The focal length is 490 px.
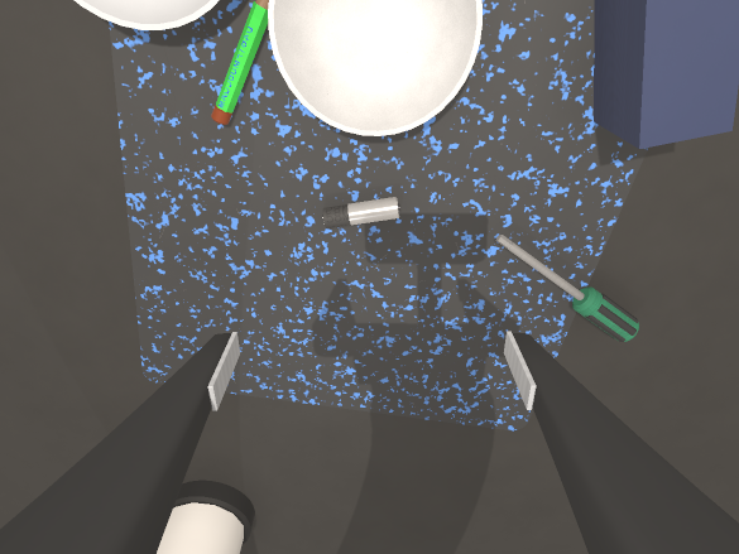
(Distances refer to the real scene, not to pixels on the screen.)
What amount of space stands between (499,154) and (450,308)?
12.1 centimetres

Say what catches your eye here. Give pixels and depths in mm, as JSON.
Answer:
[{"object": "bowl", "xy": [375, 46], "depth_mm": 284}, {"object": "block", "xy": [668, 54], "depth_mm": 228}, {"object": "screwdriver", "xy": [585, 299], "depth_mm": 348}, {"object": "battery", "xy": [361, 212], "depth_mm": 324}, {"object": "pencil", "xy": [243, 58], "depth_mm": 283}]

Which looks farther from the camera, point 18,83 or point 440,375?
point 440,375

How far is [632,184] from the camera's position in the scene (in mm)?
323

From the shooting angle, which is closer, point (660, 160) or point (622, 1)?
point (622, 1)

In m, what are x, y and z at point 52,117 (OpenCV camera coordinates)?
(-0.201, -0.101, 0.314)

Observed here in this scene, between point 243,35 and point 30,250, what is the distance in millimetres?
227

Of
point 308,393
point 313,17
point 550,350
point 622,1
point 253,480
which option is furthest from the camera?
point 253,480

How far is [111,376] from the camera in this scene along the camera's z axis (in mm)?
420

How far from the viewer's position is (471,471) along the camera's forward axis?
46.6 cm

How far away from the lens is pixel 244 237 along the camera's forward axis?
1.151ft

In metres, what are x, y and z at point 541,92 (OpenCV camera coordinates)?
(0.104, -0.111, 0.297)

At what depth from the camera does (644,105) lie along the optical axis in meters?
0.24

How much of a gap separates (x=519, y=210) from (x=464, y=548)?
38.7cm

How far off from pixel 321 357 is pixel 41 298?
221 millimetres

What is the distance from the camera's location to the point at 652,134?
246 millimetres

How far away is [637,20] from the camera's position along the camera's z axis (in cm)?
22.9

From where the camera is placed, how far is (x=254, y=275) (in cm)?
36.6
